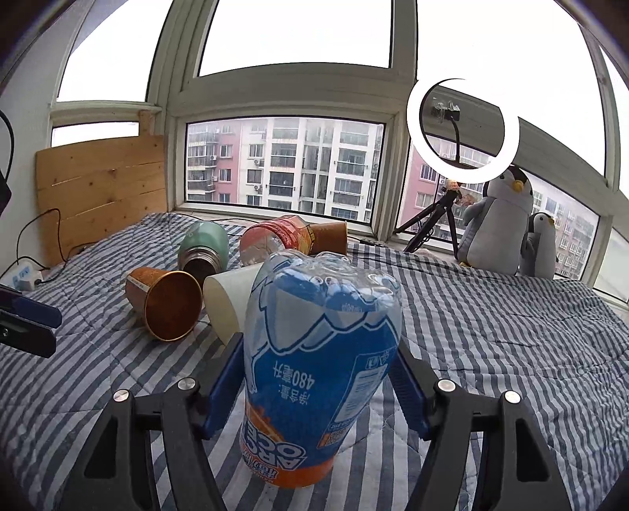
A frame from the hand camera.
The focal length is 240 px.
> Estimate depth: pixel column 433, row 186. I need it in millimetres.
It's 548mm away.
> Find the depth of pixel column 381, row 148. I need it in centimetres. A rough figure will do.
Approximately 55cm.
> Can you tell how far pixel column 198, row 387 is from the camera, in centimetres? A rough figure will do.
7cm.
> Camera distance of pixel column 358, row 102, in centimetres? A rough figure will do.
About 46cm from the camera.
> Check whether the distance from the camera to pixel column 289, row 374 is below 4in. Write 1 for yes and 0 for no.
1
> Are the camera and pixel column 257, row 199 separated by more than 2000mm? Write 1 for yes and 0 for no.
0
